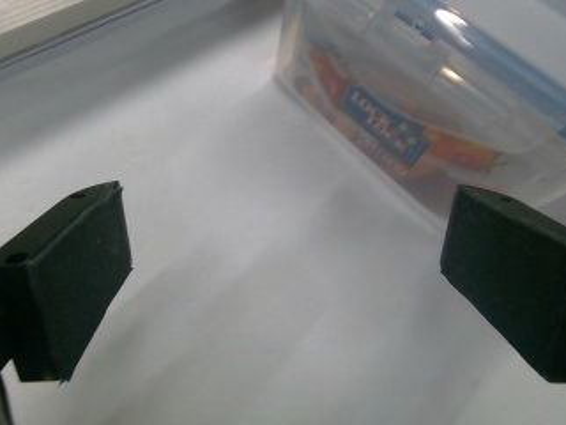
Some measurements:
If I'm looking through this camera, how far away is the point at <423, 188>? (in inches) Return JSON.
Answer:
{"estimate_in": 5.8}
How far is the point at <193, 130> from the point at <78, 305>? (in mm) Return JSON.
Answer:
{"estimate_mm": 97}
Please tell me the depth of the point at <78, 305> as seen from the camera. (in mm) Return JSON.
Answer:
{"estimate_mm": 73}
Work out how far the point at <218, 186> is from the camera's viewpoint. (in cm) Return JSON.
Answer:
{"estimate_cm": 14.4}
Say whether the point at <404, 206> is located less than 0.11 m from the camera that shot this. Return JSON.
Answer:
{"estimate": false}
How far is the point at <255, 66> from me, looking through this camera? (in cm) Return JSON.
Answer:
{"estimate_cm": 17.7}
